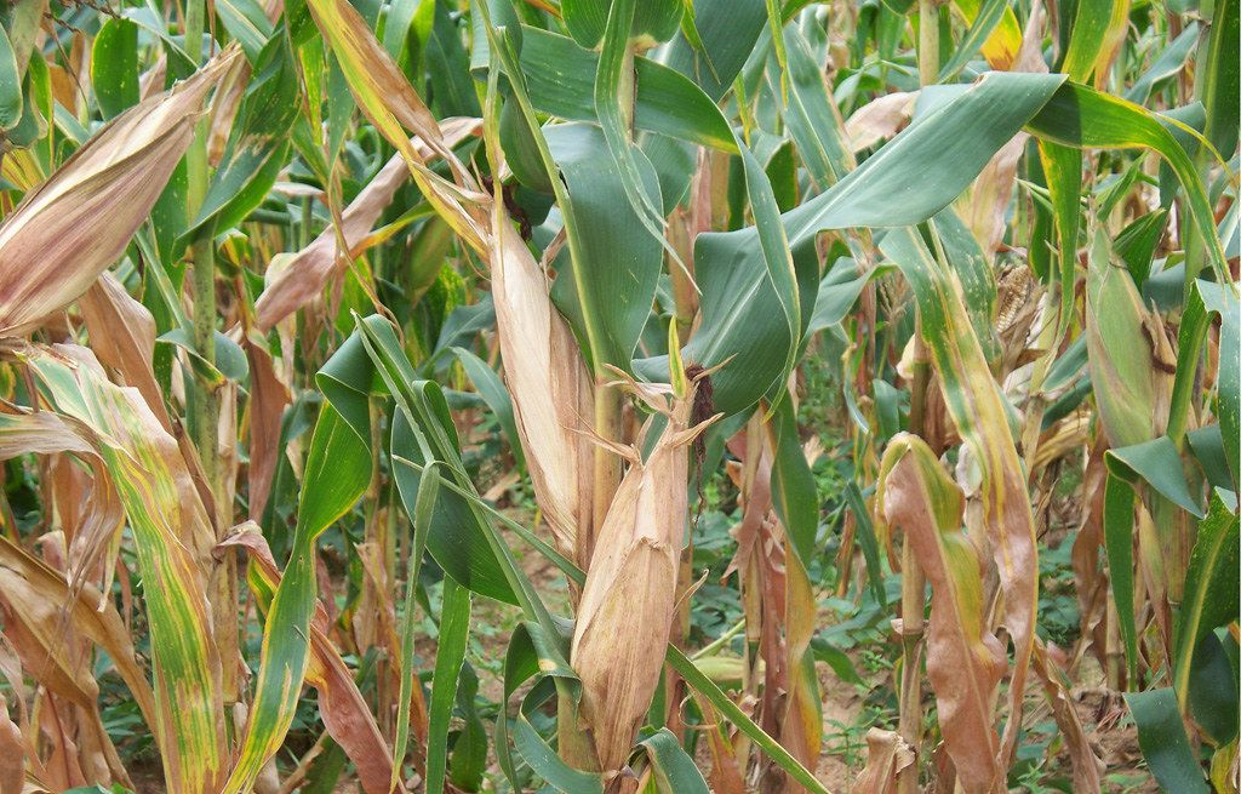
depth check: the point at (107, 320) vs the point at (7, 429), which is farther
the point at (107, 320)

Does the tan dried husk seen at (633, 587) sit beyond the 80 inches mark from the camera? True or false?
false

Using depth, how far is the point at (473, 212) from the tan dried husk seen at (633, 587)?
10.6 inches

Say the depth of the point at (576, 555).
43.3 inches

